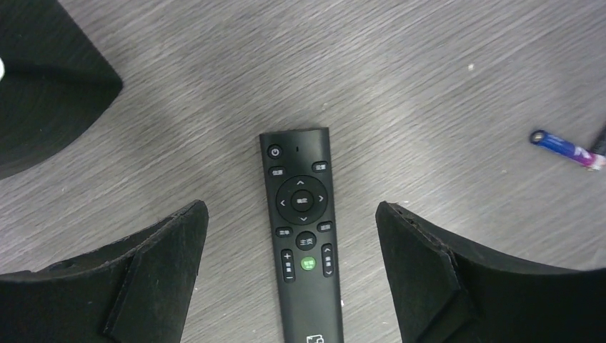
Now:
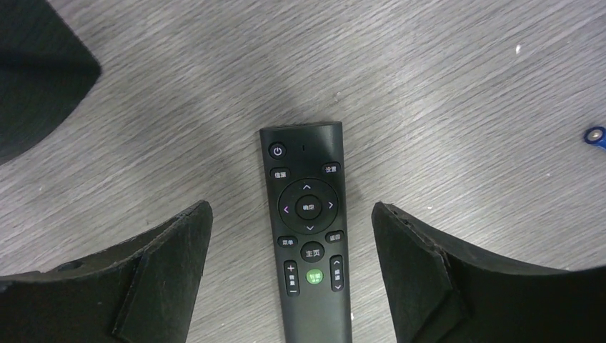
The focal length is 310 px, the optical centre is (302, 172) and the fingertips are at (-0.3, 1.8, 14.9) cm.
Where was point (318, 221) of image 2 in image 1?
[310, 212]
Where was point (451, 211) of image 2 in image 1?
[425, 204]
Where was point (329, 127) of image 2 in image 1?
[318, 131]
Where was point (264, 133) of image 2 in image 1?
[263, 137]
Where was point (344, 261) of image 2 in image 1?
[333, 249]
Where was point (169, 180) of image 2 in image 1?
[179, 180]
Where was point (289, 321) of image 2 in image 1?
[286, 307]
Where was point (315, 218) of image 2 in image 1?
[308, 210]
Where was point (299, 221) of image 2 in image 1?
[294, 213]
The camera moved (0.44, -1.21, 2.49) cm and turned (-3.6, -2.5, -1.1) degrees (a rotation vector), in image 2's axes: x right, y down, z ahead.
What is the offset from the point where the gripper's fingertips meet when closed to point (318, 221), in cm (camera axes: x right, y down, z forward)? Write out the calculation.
Match in image 1: (310, 212)
Lens distortion: small
Corrected for the turn = (310, 212) rotated by (3.6, 2.5, 1.1) degrees = (323, 193)
Disparity in y = 193 - 221 = -28 px
Pixels from centre = 193 - 172 = 21 px
Depth = (focal length × move down - pixels from centre × move ahead) / disparity = (310 × (-1.21) - 21 × 2.49) / (-28) = (-375.1 - 52.29) / (-28) = -427.39 / (-28) = 15.3 cm
Right of the camera = (x - centre x) × depth / focal length = (318 - 302) × 15.3 / 310 = 0.8 cm
Down from the camera = (y - centre y) × depth / focal length = (221 - 172) × 15.3 / 310 = 2.4 cm
From the fingertips = (right, down, depth) - fingertips = (0.8, 2.4, 15.3) - (-0.3, 1.8, 14.9) = (1.1, 0.6, 0.4) cm
Between the fingers? yes
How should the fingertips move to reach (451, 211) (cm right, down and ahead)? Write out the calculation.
Match in image 1: (425, 204)
Lens distortion: small
Corrected for the turn = (425, 204) rotated by (3.6, 2.5, 1.1) degrees = (440, 187)
Disparity in y = 187 - 211 = -24 px
Pixels from centre = 187 - 172 = 15 px
Depth = (focal length × move down - pixels from centre × move ahead) / disparity = (310 × (-1.21) - 15 × 2.49) / (-24) = (-375.1 - 37.35) / (-24) = -412.45 / (-24) = 17.2 cm
Right of the camera = (x - centre x) × depth / focal length = (451 - 302) × 17.2 / 310 = 8.3 cm
Down from the camera = (y - centre y) × depth / focal length = (211 - 172) × 17.2 / 310 = 2.2 cm
From the fingertips = (right, down, depth) - fingertips = (8.3, 2.2, 17.2) - (-0.3, 1.8, 14.9) = (8.6, 0.4, 2.3) cm
Between the fingers? no
